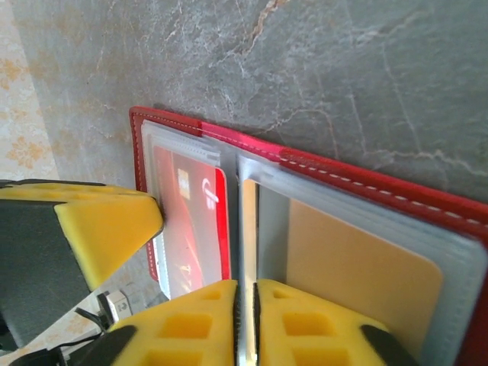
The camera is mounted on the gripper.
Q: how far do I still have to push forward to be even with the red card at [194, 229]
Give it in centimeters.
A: 2.6 centimeters.
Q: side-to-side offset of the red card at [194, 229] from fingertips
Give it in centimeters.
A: Left: 2.0 centimeters.
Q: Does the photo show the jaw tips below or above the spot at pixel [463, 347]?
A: Above.
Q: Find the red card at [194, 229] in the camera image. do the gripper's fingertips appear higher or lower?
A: Lower.
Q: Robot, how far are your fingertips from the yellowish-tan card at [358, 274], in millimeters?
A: 39 millimeters.
